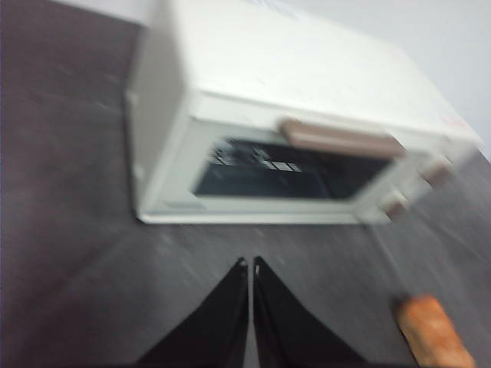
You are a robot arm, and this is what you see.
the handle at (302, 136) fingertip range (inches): 6.4
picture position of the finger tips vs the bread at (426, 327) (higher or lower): higher
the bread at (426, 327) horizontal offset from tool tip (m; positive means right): +0.214
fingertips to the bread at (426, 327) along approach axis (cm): 22.4
